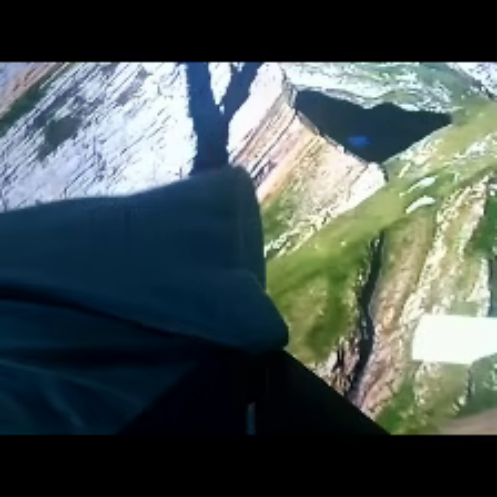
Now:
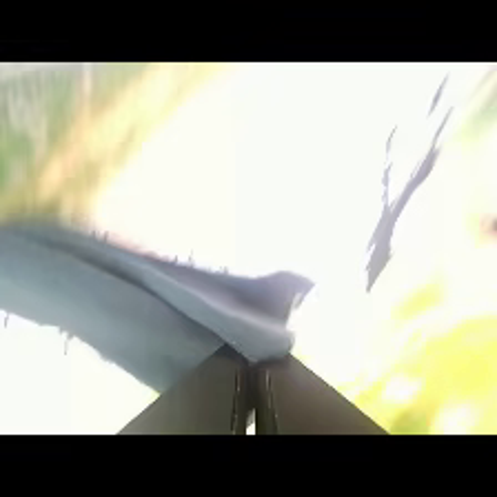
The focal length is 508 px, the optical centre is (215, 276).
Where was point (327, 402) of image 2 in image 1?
on the gripper
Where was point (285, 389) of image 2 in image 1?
on the gripper
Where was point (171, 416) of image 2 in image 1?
on the gripper
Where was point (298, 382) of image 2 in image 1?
on the gripper
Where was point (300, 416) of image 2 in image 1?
on the gripper
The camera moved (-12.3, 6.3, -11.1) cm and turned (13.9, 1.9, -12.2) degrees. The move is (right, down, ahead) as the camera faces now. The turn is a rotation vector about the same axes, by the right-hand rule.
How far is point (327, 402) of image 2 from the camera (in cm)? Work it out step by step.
In image 1: it moves with the camera, so can't triangulate
Estimated depth ≈ 11.3 cm
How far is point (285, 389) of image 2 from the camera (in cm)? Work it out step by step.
In image 1: it moves with the camera, so can't triangulate
Estimated depth ≈ 12.3 cm
